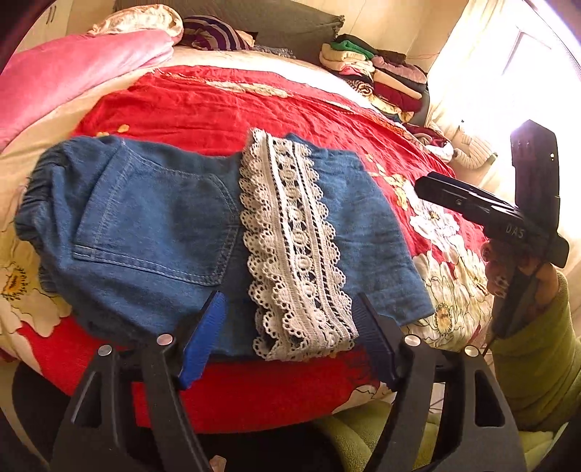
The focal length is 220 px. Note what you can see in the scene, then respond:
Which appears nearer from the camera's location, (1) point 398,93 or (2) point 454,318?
(2) point 454,318

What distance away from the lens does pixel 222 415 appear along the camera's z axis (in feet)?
0.33

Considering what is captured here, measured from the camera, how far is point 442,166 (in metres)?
0.51

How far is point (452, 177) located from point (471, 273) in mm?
396

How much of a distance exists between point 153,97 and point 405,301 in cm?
41.8

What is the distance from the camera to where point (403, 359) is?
0.06 metres

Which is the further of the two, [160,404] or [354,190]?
[354,190]

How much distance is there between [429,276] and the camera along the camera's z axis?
0.721 ft

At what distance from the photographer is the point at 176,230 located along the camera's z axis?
0.14 m

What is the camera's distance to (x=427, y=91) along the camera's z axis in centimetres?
136.9

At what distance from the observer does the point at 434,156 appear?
21.72 inches

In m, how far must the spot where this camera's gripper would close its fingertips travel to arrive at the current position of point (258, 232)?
0.05

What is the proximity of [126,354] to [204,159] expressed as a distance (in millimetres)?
175

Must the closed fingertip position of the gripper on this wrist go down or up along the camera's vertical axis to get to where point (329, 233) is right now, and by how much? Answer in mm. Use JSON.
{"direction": "up", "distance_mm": 40}

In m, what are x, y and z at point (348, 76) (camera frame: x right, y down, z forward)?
(0.457, -1.251, 1.331)

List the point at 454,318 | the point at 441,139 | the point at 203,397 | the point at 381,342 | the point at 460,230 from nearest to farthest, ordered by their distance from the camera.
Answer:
the point at 381,342
the point at 203,397
the point at 454,318
the point at 460,230
the point at 441,139

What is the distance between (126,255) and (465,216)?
8.63 inches

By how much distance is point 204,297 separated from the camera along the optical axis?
0.411ft

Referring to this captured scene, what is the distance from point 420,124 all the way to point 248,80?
177.2 centimetres

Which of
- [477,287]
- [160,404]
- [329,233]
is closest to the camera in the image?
[160,404]

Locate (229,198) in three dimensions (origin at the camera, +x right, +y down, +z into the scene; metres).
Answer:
(-0.046, -0.031, 0.168)

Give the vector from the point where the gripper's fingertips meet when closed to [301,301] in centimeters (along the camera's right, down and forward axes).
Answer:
(0.8, 0.3, 0.2)

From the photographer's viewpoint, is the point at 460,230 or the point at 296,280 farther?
the point at 460,230

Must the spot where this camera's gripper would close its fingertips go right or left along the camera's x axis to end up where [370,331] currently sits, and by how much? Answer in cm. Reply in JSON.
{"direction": "right", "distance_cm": 3.3}

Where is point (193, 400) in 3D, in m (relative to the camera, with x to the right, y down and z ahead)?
(-0.056, 0.096, 0.098)

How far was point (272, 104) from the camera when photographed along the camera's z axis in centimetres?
35.6

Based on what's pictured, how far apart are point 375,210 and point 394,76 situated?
189.6 centimetres
